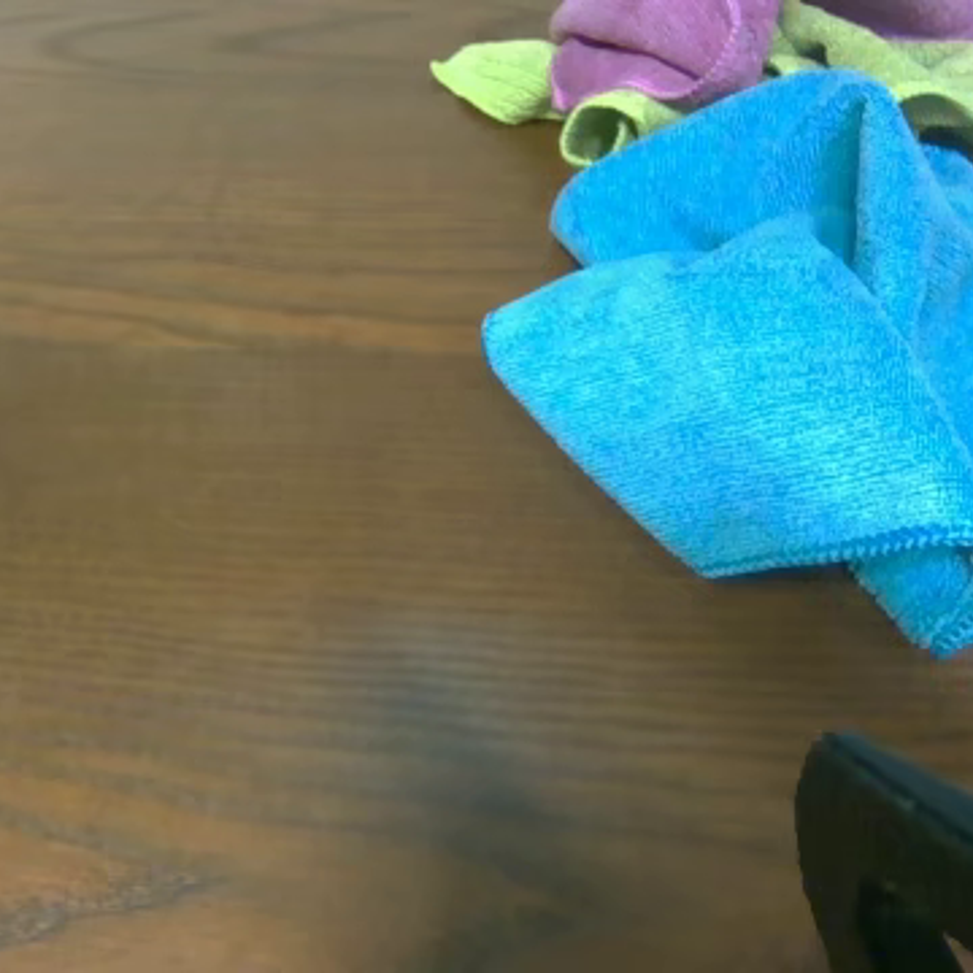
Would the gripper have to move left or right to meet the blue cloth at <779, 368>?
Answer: right
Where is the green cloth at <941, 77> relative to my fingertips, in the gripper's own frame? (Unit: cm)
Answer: right by 23.4, up by 7.5 and forward by 32.0
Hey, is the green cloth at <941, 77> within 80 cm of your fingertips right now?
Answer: Yes
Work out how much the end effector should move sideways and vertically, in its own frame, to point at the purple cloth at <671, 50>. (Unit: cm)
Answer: right by 11.0 and up by 8.3
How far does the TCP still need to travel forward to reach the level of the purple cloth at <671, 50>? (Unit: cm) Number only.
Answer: 28.0
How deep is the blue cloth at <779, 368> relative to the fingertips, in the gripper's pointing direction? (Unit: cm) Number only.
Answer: 15.4
